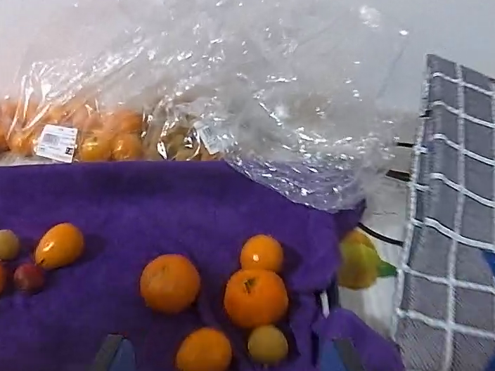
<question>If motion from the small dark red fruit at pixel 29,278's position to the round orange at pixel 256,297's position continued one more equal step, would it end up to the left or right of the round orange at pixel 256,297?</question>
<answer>right</answer>
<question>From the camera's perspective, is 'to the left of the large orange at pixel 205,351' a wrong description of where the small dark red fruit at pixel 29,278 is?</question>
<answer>no</answer>
